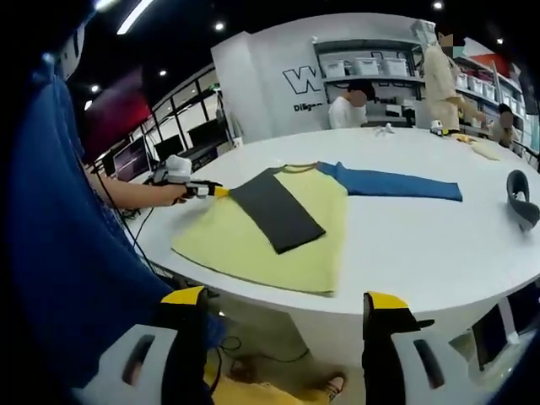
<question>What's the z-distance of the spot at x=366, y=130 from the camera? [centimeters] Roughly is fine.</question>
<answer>Close to 94 centimeters.</answer>
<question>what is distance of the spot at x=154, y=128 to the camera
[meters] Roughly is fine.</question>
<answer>4.00 meters from the camera.</answer>
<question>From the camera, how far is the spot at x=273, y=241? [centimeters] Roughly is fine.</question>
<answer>I'd estimate 31 centimeters.</answer>
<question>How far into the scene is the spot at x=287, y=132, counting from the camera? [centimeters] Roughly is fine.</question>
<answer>Looks like 280 centimeters.</answer>
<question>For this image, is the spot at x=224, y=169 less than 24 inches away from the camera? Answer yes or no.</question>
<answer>no</answer>
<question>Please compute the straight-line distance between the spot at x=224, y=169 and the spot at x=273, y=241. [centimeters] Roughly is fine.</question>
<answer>I get 66 centimeters.</answer>
